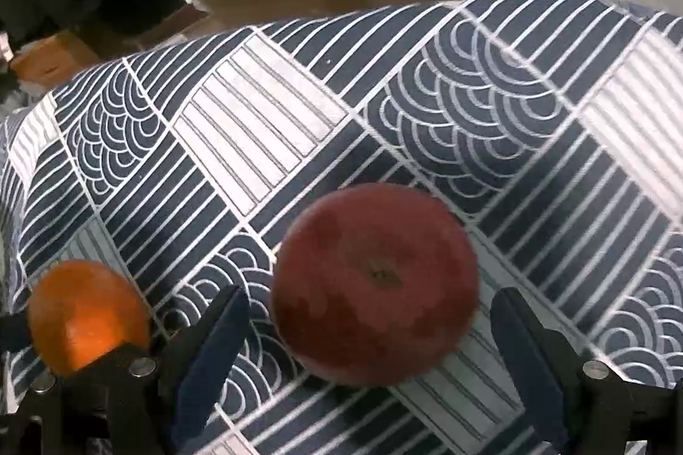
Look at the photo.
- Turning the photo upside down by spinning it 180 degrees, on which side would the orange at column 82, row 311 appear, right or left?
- right
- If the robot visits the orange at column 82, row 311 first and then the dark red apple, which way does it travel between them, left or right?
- right
